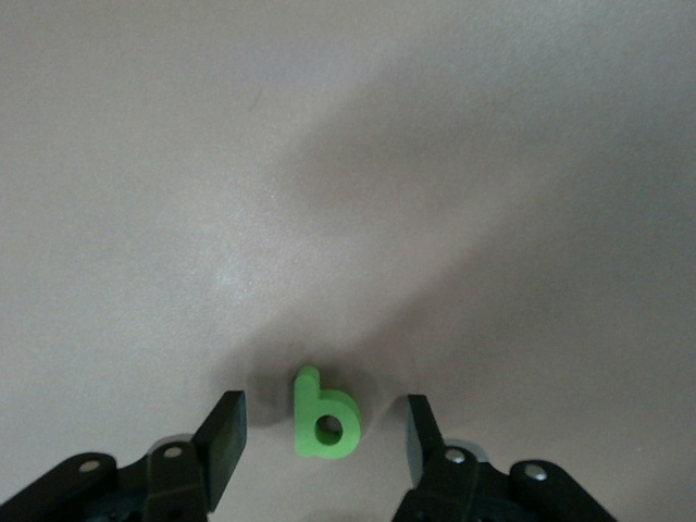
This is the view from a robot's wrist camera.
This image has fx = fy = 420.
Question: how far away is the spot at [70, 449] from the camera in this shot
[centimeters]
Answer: 17.0 centimeters

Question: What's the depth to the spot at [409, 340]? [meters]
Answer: 0.152 meters

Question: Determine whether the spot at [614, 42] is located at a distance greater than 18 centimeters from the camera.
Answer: no

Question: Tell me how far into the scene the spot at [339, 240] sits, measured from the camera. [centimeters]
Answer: 14.8 centimeters

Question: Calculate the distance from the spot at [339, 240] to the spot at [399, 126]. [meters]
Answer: 0.043 meters

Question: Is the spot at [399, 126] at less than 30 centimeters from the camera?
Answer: yes

